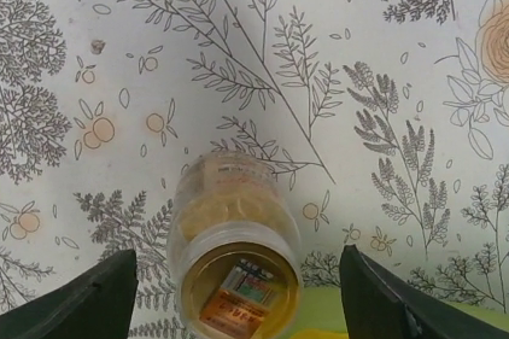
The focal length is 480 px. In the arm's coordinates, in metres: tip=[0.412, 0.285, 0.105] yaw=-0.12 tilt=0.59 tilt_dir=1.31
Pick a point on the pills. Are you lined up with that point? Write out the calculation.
Pills: at (230, 199)
Spot straight below the gripper: (238, 259)
Gap right in the picture ≈ -0.001 m
Gap up in the picture ≈ 0.014 m
Picture right, in the arm's axes = (cos(yaw), sin(yaw)) = (cos(-0.12), sin(-0.12)) = (0.993, -0.120)
Picture up, in the arm's axes = (-sin(yaw), cos(yaw)) = (0.120, 0.993)
Move = gap right · picture right + gap up · picture up = -0.001 · (0.993, -0.120) + 0.014 · (0.120, 0.993) = (0.001, 0.014) m
Goal = tip + move = (0.412, 0.285) + (0.001, 0.014) = (0.413, 0.299) m
Distance to move = √(0.001² + 0.014²) = 0.014 m
Lined up (within 0.02 m)? 0.014 < 0.02, so yes
